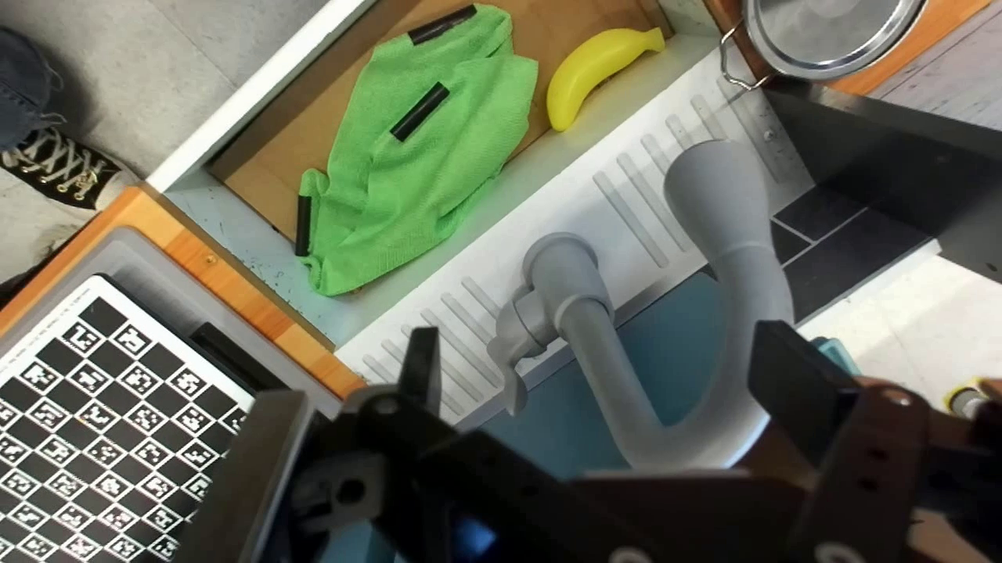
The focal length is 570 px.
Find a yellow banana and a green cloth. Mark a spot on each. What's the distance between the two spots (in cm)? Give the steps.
Yellow banana: pixel (603, 55), depth ≈ 41.2 cm
Green cloth: pixel (394, 194), depth ≈ 42.5 cm
Offset in the image plane ≈ 18.1 cm
Depth offset = 42.5 - 41.2 = 1.3 cm
Straight-line distance = √(offset in the image plane² + depth offset²) = √(18.1² + 1.3²) = 18.1 cm
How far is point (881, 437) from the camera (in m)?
0.098
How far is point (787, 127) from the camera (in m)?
0.355
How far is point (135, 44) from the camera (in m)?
0.822
